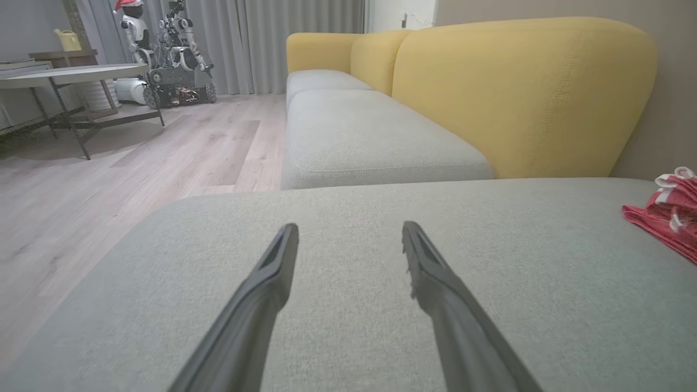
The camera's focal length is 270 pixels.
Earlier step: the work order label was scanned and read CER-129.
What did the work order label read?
The work order label read CER-129.
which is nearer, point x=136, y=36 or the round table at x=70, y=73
The round table at x=70, y=73
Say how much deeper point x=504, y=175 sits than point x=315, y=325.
502 millimetres
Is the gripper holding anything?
No, it's empty
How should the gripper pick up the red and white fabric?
Pinch a raised fold gently
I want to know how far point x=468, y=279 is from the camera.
282 millimetres
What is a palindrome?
A palindrome is a word or phrase that reads the same forwards and backwards.
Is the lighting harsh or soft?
The lighting is soft and even, with no harsh shadows on the seat.
